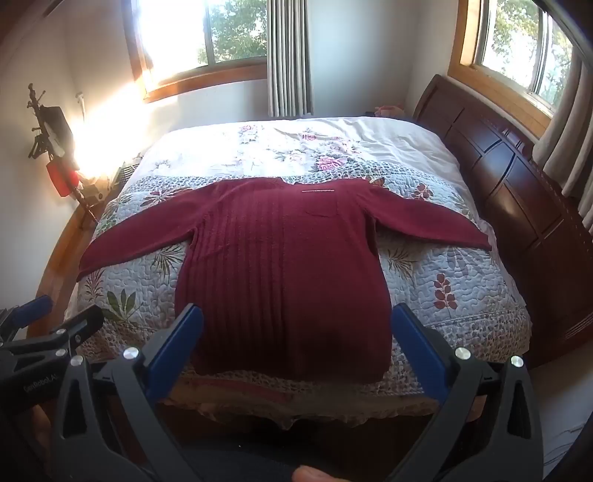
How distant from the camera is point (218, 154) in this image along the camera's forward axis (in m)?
1.165

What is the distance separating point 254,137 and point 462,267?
49.09 inches

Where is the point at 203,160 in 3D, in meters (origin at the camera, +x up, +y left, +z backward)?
(0.465, 0.539, -1.141)

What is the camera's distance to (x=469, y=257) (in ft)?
1.569

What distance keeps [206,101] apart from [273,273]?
6.619 feet

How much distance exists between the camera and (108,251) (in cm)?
46.1

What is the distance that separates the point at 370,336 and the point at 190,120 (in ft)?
7.546

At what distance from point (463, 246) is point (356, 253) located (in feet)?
1.040

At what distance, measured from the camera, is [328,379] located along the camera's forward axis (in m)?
0.377

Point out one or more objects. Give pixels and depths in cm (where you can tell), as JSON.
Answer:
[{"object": "dark wooden headboard", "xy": [519, 178]}, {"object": "dark red knitted sweater", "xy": [285, 260], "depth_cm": 46.1}, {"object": "floral quilt", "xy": [445, 282], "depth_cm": 45.8}, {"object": "curtain", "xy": [289, 56], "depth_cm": 136.9}]

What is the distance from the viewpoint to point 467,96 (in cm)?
84.6

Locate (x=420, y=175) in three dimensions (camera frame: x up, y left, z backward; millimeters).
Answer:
(235, -421, -683)

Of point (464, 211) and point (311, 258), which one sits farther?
point (464, 211)

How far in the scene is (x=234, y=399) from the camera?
1.467ft

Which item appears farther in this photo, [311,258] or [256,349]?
[311,258]

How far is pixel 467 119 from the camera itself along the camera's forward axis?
883 mm

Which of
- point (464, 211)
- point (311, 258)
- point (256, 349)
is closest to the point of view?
point (256, 349)

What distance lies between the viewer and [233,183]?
2.086ft
